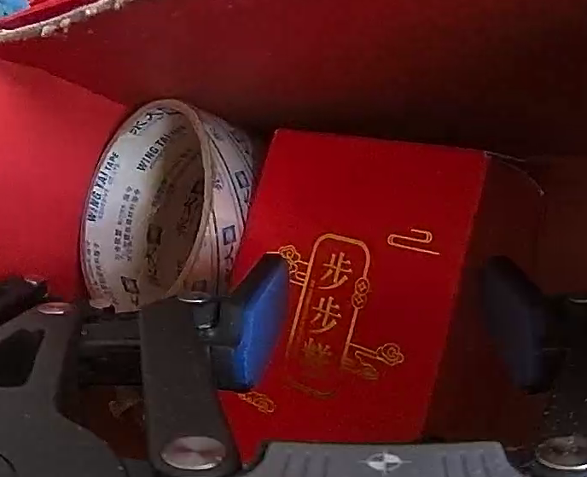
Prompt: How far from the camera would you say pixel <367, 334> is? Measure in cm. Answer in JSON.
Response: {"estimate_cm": 17.5}

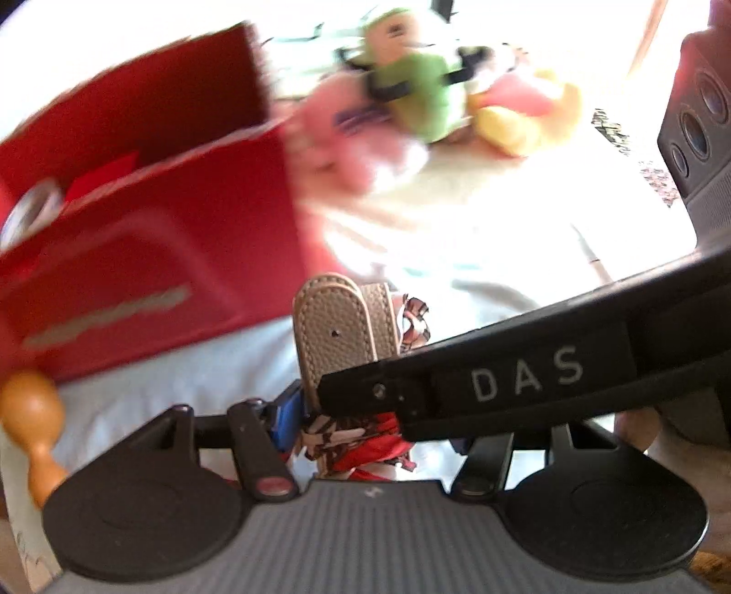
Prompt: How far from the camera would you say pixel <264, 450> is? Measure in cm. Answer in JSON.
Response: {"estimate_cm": 7.3}

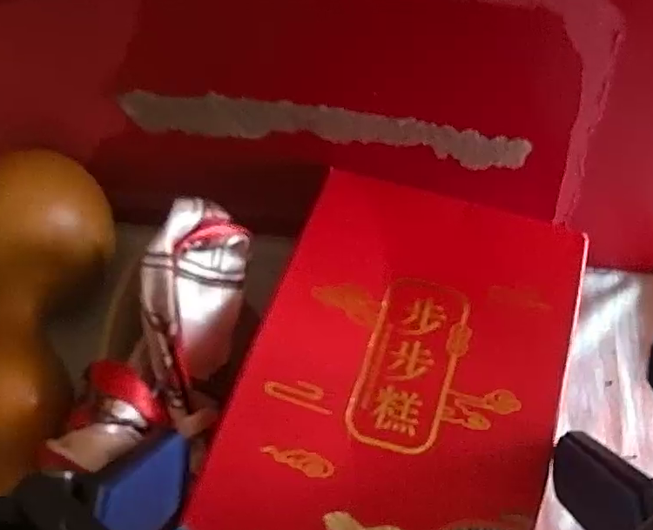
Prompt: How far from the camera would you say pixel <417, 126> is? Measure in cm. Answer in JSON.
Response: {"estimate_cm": 17.9}

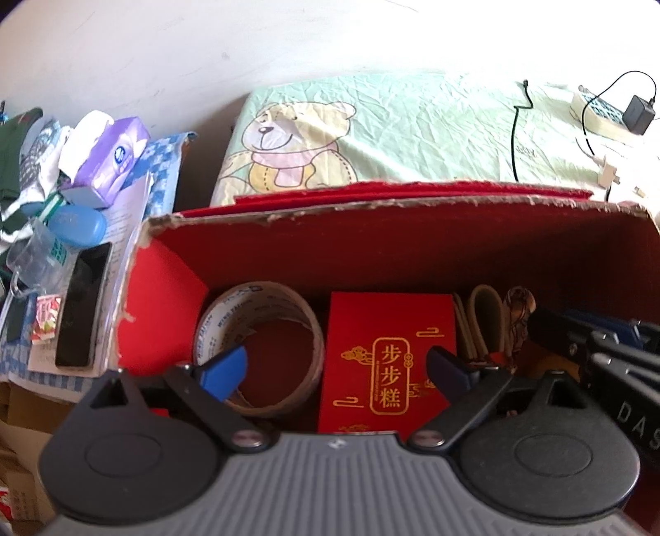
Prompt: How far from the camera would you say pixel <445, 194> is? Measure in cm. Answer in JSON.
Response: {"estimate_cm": 12.6}

